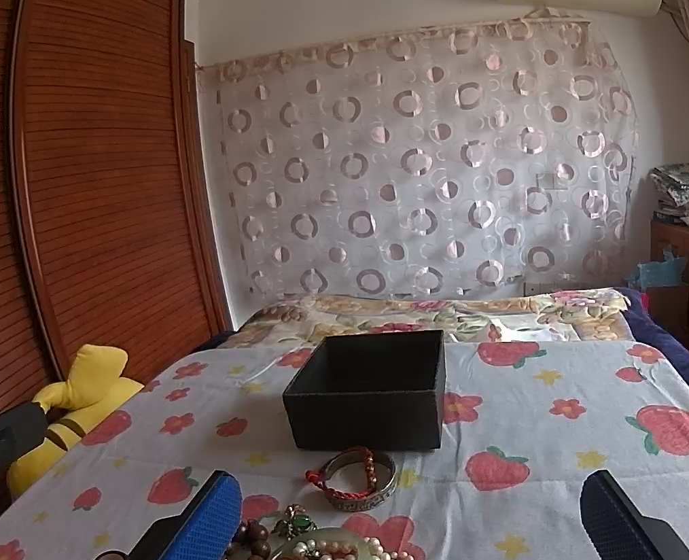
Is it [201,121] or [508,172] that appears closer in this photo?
[508,172]

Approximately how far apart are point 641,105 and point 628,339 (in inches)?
59.92

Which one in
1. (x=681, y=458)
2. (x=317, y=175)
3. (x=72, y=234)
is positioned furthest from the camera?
(x=317, y=175)

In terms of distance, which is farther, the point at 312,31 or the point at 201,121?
the point at 201,121

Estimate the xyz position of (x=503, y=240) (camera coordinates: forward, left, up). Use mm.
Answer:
(2075, -815, 223)

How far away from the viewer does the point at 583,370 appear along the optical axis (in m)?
0.386

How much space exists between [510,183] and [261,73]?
4.901 ft

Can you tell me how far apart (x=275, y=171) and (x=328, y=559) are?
7.402 feet

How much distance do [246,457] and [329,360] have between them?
138 mm

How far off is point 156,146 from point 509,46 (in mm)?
1708

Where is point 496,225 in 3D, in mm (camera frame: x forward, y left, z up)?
(2068, -773, 299)

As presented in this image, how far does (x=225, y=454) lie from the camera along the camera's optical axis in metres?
0.354

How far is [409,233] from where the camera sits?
2193 mm

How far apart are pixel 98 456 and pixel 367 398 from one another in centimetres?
31.9

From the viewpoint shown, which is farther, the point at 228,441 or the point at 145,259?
the point at 145,259

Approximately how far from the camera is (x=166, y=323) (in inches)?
49.21

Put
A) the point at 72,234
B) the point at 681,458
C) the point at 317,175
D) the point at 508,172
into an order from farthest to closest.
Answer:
the point at 317,175 → the point at 508,172 → the point at 72,234 → the point at 681,458

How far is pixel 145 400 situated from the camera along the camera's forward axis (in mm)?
497

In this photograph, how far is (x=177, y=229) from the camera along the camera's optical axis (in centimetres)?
134.8

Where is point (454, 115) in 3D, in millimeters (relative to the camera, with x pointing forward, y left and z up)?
(1984, -522, 864)

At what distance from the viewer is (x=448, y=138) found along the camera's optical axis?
202.3 cm

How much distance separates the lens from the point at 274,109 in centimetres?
219.8

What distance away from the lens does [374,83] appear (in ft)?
6.698
